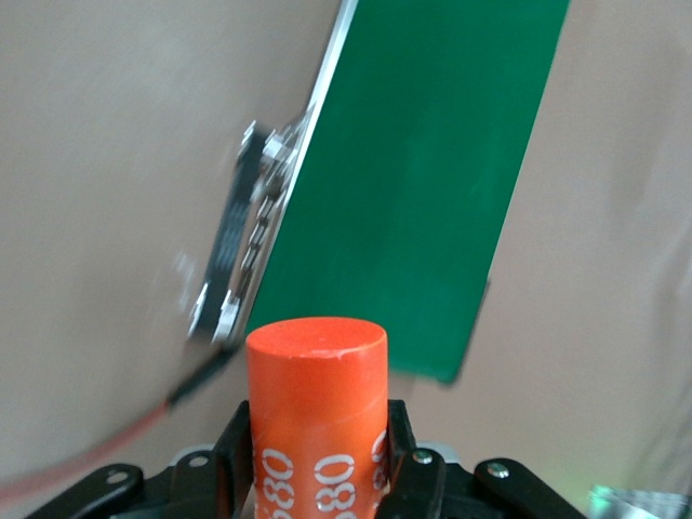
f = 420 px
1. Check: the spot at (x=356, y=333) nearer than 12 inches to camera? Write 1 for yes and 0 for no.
1
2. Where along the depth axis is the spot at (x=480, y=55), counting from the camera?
10.5 inches
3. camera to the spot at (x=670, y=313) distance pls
20.2 inches
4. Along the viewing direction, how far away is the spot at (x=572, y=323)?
17.2 inches
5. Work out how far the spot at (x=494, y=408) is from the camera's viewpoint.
15.8 inches
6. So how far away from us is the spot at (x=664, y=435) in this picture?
20.9 inches
